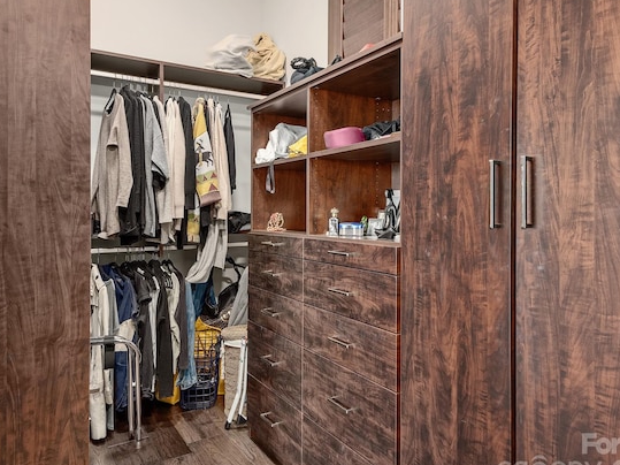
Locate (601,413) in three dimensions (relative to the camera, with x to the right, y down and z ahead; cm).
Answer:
(58, 36, 93)

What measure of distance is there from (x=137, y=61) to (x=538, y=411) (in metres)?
2.73

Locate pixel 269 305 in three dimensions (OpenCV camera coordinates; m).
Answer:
(-0.19, 0.34, 2.27)

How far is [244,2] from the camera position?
348 centimetres

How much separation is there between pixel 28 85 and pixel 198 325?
6.34 ft

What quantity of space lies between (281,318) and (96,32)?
2177mm

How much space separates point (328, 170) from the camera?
6.72ft

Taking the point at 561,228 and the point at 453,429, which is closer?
the point at 561,228

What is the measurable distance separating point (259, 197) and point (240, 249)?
101 centimetres

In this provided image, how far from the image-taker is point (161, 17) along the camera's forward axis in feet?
10.5

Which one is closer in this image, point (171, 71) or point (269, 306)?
point (269, 306)

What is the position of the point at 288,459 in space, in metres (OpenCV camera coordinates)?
(-0.09, 1.00, 2.14)

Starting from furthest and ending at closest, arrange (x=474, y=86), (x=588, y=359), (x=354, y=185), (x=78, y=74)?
1. (x=354, y=185)
2. (x=78, y=74)
3. (x=474, y=86)
4. (x=588, y=359)

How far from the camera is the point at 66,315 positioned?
1.46m

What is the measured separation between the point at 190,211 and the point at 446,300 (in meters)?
1.97

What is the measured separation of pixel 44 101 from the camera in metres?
1.40

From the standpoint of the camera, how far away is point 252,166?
2.52m

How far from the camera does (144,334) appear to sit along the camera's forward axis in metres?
2.75

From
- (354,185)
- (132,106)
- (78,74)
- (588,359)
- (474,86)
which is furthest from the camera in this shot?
(132,106)

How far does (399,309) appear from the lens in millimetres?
1463

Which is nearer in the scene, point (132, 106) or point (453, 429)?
point (453, 429)

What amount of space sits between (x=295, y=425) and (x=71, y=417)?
91 cm

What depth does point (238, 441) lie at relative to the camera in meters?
2.52
